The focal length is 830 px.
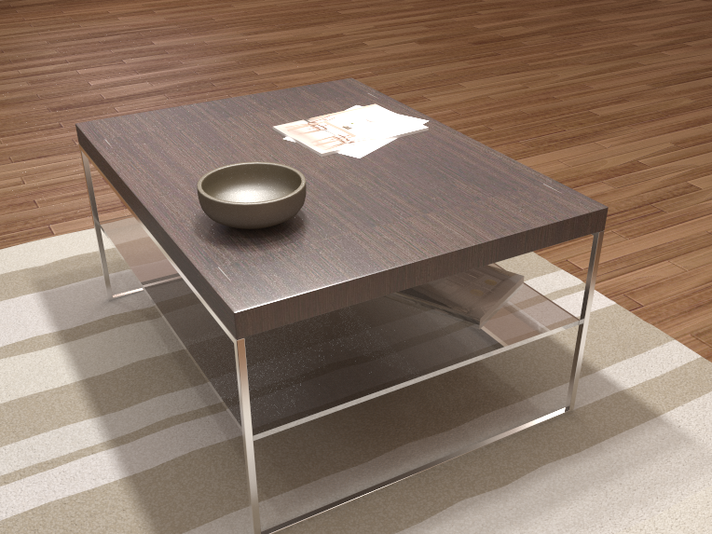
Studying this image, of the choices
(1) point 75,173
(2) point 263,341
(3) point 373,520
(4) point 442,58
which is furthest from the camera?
(4) point 442,58

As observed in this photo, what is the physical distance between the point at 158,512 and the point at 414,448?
0.59 metres

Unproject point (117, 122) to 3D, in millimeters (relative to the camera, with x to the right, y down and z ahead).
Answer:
(-642, -389, 2243)

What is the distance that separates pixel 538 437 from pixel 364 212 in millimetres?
692

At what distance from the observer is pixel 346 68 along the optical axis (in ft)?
15.6

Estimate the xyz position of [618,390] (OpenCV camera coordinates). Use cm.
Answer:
(67, 32, 210)

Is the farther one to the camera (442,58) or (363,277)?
(442,58)

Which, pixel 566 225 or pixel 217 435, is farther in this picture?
pixel 217 435

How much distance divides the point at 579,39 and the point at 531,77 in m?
0.96

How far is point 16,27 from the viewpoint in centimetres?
563

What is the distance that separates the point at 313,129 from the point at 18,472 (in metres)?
1.10

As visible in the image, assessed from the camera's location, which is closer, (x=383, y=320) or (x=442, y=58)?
(x=383, y=320)

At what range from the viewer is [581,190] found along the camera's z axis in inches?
127

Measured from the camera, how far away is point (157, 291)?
203 cm

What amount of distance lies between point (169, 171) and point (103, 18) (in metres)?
4.42

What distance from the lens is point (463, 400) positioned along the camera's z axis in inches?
81.7

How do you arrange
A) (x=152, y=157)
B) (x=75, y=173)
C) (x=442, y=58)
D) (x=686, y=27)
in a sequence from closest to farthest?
1. (x=152, y=157)
2. (x=75, y=173)
3. (x=442, y=58)
4. (x=686, y=27)

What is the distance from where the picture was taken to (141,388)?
6.95ft

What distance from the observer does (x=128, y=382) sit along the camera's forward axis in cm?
214

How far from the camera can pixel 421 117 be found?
7.46 feet

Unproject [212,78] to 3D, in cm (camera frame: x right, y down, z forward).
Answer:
(-78, -103, 457)

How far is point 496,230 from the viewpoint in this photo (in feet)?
5.47

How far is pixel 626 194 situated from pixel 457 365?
1733 millimetres
